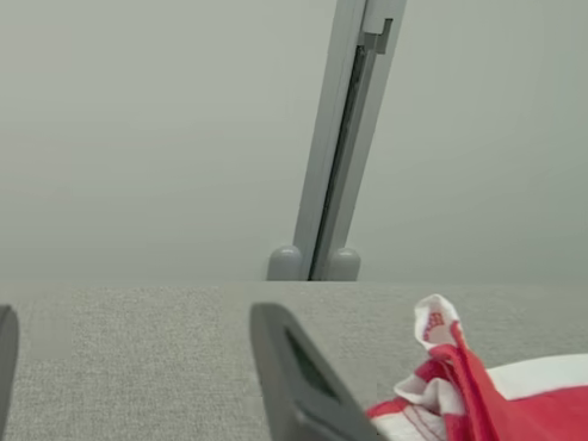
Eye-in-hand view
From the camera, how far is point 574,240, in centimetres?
84.4 centimetres from the camera.
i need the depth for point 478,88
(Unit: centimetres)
Depth: 71.9 centimetres.
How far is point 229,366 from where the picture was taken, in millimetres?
Approximately 296 millimetres.
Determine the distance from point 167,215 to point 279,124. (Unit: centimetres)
About 16.3 centimetres, straight-line.
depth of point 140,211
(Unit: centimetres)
It's 67.5 centimetres away.
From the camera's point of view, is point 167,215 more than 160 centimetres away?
no
